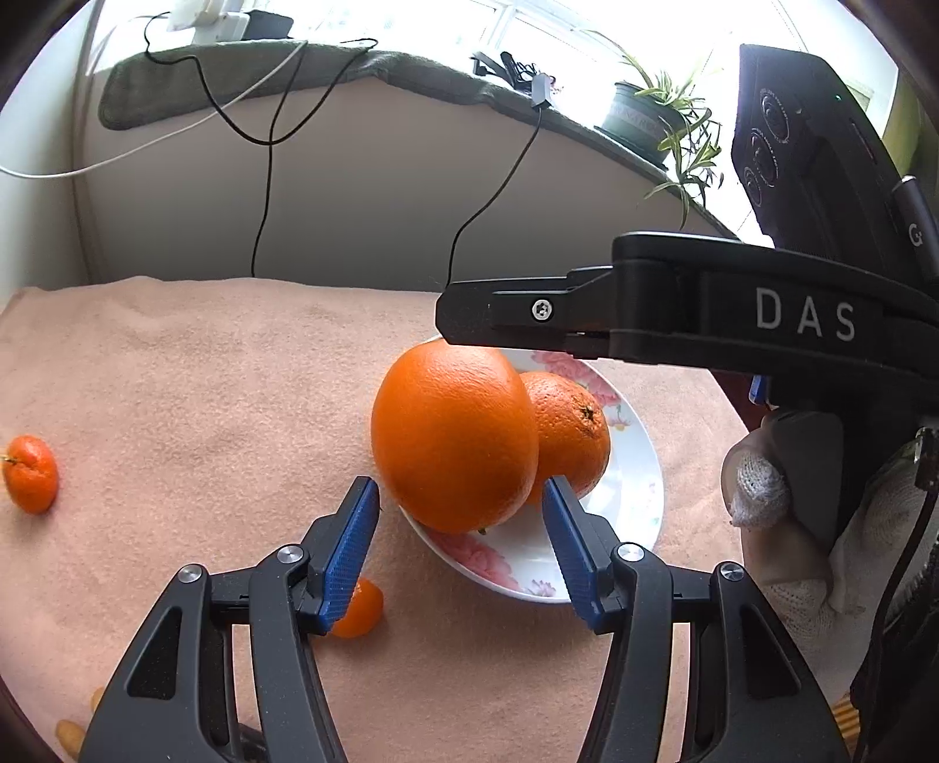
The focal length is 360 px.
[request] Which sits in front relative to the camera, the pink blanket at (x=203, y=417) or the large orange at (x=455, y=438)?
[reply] large orange
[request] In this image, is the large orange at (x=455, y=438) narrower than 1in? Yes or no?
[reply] no
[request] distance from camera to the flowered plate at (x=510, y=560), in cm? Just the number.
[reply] 16
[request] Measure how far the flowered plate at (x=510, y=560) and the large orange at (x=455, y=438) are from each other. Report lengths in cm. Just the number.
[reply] 8
